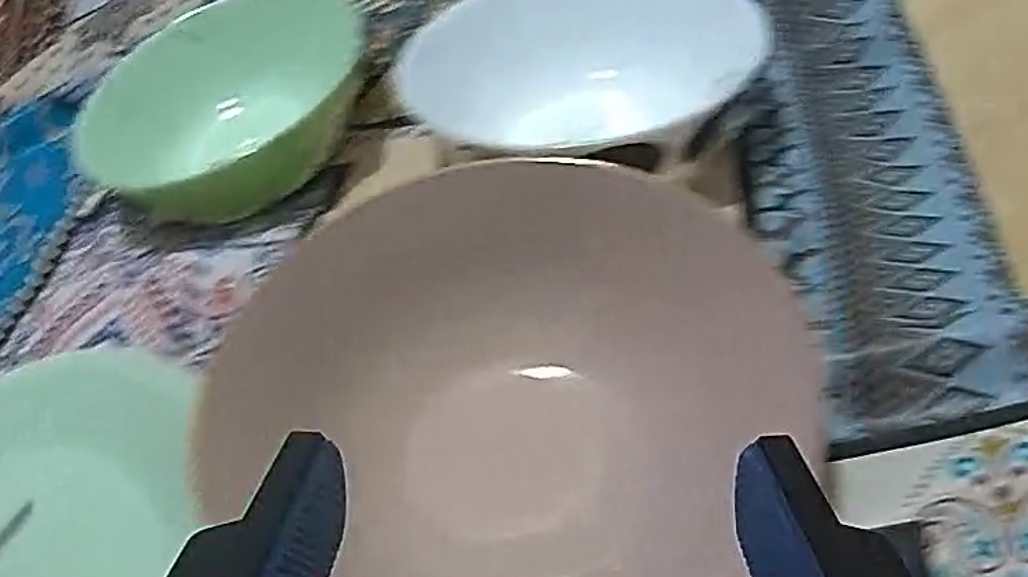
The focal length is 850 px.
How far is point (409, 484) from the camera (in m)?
0.24
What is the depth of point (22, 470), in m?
0.26
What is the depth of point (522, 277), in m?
0.26
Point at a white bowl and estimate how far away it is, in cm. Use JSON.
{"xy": [576, 60], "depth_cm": 37.7}
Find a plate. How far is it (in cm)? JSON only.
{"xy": [44, 500], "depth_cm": 25.5}
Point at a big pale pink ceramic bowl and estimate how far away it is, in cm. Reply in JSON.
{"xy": [539, 358], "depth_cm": 26.4}
